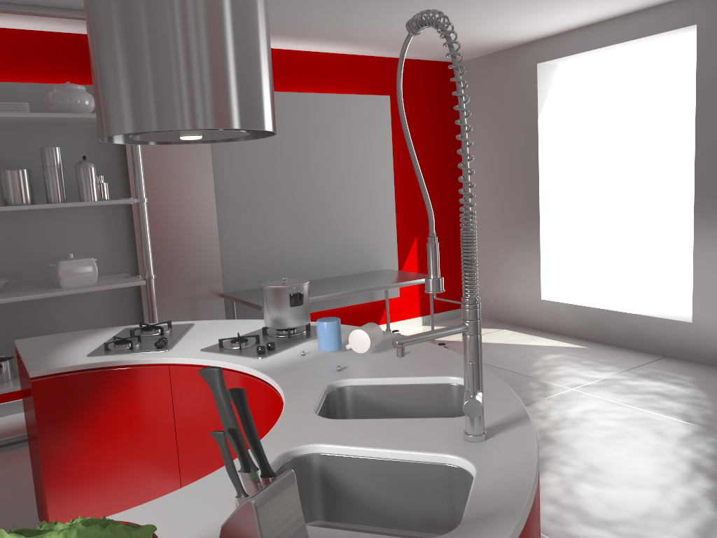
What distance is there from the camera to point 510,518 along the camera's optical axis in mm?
1029

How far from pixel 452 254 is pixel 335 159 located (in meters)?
1.84

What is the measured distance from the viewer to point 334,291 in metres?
4.54

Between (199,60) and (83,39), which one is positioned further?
(83,39)

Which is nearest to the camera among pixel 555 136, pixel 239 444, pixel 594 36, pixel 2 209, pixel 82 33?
pixel 239 444

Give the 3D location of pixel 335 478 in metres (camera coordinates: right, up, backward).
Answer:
(-0.05, -0.46, -1.36)

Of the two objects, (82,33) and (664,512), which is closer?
(664,512)

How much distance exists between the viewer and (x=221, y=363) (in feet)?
6.83

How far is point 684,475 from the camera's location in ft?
9.60

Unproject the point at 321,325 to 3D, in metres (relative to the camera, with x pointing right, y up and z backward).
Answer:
(-0.12, -0.19, -2.05)

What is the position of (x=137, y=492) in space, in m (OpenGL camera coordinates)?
(-0.80, -0.81, -2.25)

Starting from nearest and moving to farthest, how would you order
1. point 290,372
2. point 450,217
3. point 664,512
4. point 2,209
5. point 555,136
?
point 290,372 < point 664,512 < point 2,209 < point 555,136 < point 450,217

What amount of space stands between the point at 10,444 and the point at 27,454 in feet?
0.85

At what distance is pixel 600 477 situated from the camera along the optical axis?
116 inches

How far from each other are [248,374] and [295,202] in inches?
124

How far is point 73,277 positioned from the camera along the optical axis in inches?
149

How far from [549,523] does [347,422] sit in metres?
1.54

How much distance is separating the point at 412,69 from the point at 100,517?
4.87m

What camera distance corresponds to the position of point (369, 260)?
216 inches

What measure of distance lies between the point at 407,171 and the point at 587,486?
3744 mm

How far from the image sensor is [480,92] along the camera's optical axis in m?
6.05

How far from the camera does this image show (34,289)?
12.3 ft

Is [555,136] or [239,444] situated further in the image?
[555,136]
